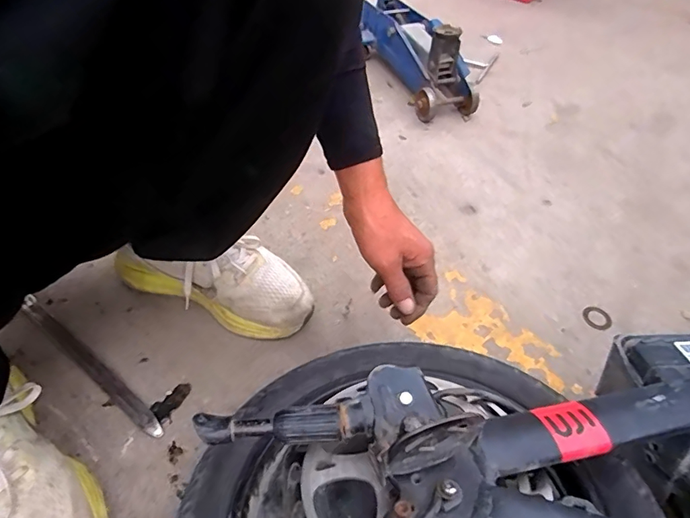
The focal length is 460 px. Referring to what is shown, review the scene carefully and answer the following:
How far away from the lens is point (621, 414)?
32.6 cm

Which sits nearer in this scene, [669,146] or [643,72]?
[669,146]

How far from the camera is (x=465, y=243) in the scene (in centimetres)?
69.7

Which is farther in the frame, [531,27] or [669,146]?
[531,27]

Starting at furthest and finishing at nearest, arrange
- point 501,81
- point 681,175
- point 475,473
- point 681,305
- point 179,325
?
point 501,81
point 681,175
point 681,305
point 179,325
point 475,473

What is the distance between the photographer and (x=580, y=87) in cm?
108.3

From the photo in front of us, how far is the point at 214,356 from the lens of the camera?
1.762 feet

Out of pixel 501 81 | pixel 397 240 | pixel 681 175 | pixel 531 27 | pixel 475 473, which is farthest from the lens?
pixel 531 27

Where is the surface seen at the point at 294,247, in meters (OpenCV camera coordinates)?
(-0.074, -0.017, 0.669)

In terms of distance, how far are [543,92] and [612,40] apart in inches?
18.88

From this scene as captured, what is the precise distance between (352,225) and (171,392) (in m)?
0.270

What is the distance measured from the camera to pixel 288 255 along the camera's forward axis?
2.159 feet

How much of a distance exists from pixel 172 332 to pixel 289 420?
0.285 meters

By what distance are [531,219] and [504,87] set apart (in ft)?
1.522

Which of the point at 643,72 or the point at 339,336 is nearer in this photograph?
the point at 339,336

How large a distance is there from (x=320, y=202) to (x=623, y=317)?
1.519 ft

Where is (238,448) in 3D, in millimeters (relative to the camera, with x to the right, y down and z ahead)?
(-88, 156, 379)

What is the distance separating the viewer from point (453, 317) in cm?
59.8

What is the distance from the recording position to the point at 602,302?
0.634 metres

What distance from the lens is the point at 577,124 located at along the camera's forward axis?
945mm

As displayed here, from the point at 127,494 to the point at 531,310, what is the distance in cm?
51.0

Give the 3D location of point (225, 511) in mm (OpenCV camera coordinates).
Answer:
(-88, 186, 339)

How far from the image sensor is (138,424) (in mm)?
473
